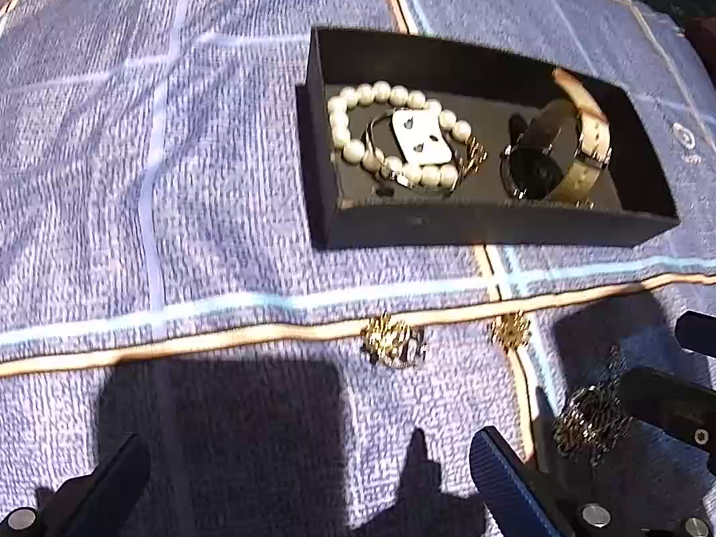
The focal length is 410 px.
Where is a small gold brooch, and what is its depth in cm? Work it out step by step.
Location: (390, 343)
Edge pixels: (387, 366), (397, 320)
Span in the image = sqrt((397 - 387)**2 + (366 - 320)**2) = 47 px
True span ~ 1.9 cm
Distance = focal length * true span / span in the image = 410 * 1.9 / 47 = 16.6 cm
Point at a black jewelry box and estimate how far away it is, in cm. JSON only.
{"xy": [483, 85], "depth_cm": 18.8}
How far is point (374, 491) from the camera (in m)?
0.145
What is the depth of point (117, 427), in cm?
14.1
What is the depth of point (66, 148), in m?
0.168
